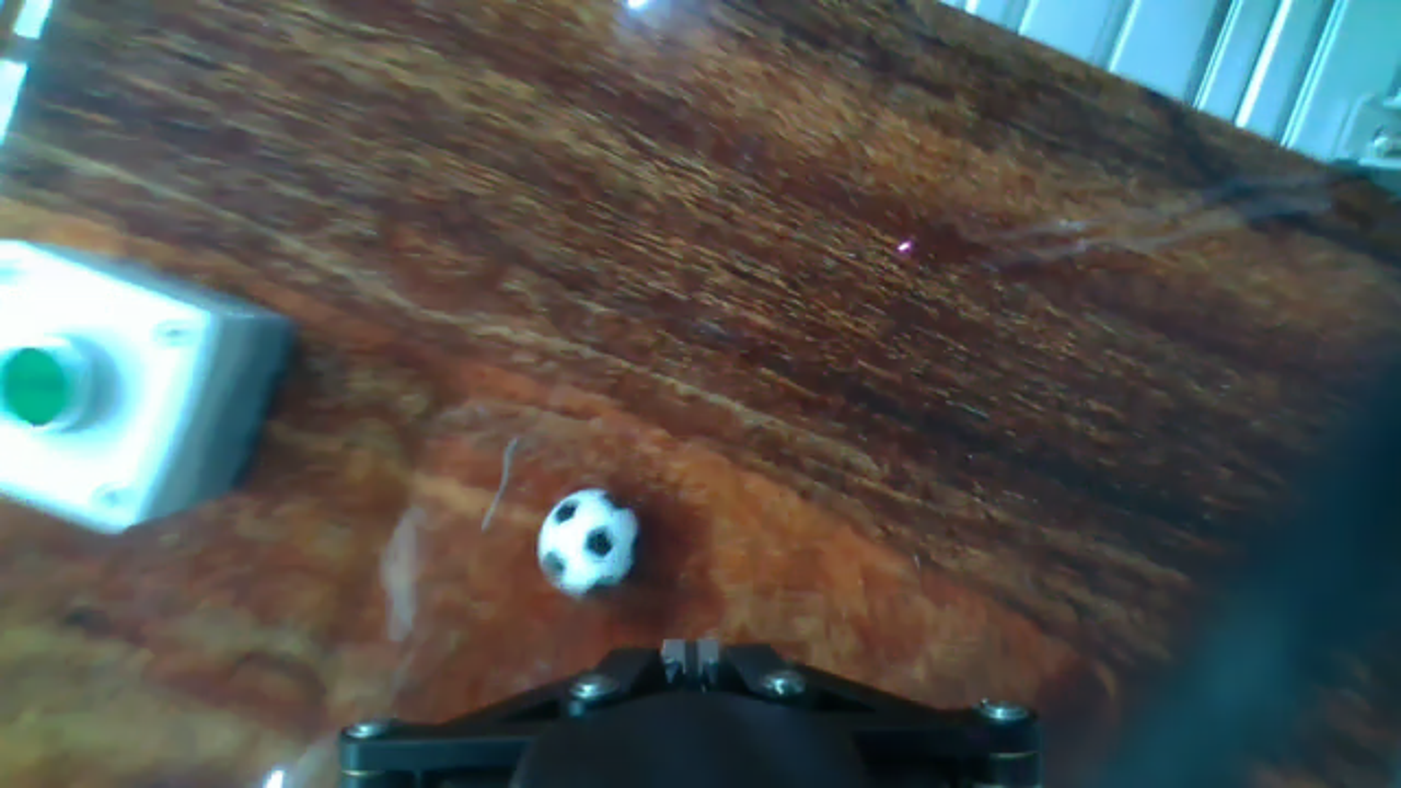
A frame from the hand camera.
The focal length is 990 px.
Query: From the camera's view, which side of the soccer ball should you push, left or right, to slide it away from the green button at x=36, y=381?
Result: Left.
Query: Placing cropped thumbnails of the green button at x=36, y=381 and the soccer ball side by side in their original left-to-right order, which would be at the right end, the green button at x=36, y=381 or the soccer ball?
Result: The soccer ball.
